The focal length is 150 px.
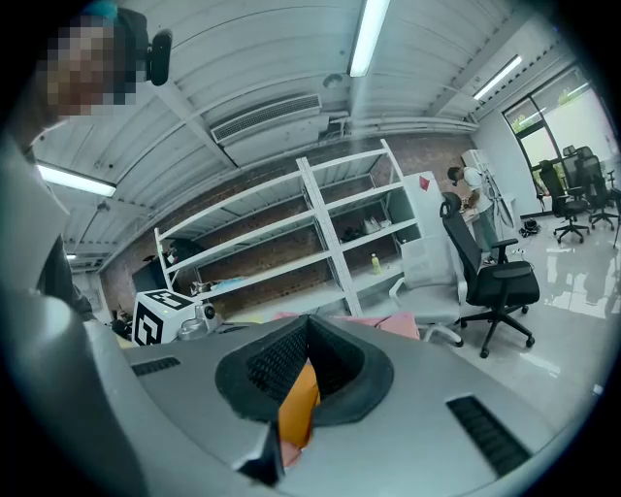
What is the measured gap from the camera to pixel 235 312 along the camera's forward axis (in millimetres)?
1915

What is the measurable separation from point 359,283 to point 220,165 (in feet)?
8.716

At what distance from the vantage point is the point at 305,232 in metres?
2.039

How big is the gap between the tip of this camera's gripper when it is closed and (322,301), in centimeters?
135.6

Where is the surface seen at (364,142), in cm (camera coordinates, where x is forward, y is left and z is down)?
(207.8, -91.5, -174.3)

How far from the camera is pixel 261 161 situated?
1.855m

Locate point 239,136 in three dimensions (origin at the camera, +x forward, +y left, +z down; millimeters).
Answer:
(1394, 837, -1295)

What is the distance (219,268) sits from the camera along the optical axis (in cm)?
200.7

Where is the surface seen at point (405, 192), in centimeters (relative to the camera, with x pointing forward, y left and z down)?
(140.2, -105.3, -58.8)

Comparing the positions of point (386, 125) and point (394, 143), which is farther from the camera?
point (394, 143)

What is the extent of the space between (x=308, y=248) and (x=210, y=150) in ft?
6.632

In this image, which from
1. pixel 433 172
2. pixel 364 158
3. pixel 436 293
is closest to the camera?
pixel 436 293

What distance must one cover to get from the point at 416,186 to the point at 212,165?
9.599ft

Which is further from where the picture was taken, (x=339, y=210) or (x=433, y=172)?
(x=433, y=172)

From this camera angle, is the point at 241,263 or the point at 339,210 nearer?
the point at 339,210

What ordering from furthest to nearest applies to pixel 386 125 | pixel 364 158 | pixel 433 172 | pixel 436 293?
pixel 433 172, pixel 386 125, pixel 364 158, pixel 436 293

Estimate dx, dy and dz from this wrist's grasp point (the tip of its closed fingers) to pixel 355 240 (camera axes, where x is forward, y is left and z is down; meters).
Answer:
(1.379, -0.483, -0.110)

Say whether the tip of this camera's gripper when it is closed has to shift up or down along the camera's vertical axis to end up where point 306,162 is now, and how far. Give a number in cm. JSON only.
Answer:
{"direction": "up", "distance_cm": 89.9}

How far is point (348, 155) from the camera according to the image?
81.23 inches

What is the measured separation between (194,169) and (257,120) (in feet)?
4.540

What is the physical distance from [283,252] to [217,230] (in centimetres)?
107.5

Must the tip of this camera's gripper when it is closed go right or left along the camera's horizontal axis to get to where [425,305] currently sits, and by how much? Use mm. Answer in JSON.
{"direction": "right", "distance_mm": 920}

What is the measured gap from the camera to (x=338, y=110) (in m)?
1.652

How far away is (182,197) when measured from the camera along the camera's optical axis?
1.861 meters

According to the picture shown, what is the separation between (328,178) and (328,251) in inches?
39.42

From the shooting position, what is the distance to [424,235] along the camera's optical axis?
1373 millimetres

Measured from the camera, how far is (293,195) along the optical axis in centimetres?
195.2
